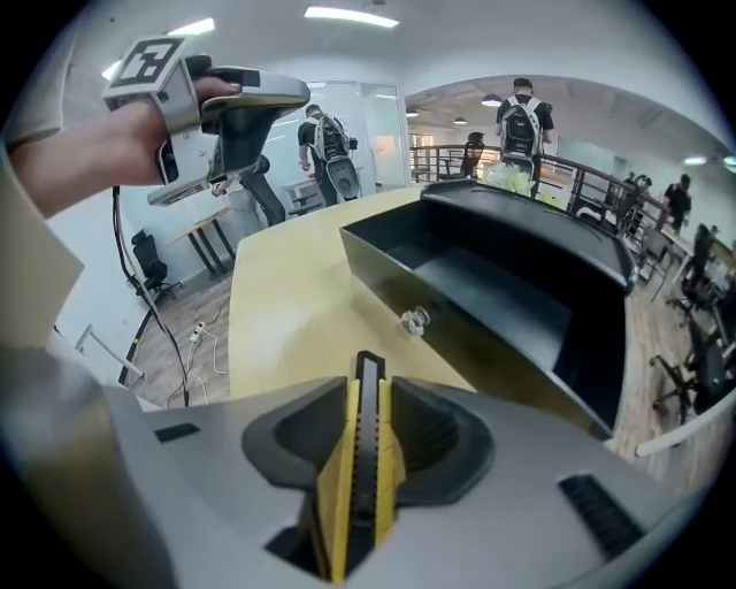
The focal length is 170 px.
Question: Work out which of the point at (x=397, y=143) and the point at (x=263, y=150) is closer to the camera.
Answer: the point at (x=263, y=150)

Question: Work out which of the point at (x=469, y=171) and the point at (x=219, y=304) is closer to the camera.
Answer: the point at (x=219, y=304)

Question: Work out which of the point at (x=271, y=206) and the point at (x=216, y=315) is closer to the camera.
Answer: the point at (x=271, y=206)

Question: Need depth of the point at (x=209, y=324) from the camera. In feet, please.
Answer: approx. 4.0 feet

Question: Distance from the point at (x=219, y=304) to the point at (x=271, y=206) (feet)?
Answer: approx. 3.7 feet

